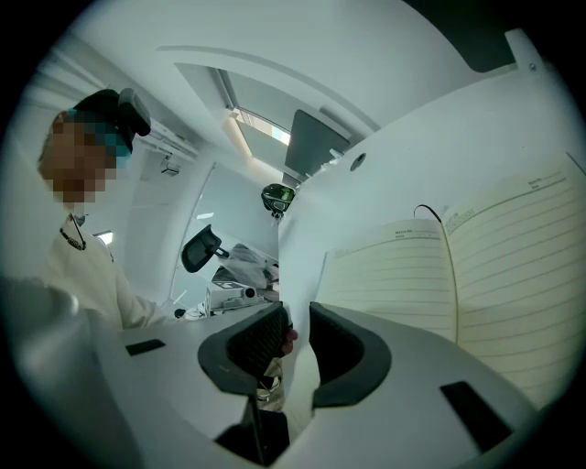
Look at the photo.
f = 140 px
Is point (248, 172) at a shallower depth than point (339, 327)? (Y/N)

N

Which one's further back, point (270, 201) or point (208, 184)?

point (208, 184)

How far does the camera sit from point (256, 198) (meters)? Number only.

2.46

What's the z-distance of point (266, 248) from the camera (meters)? Number only.

2.70

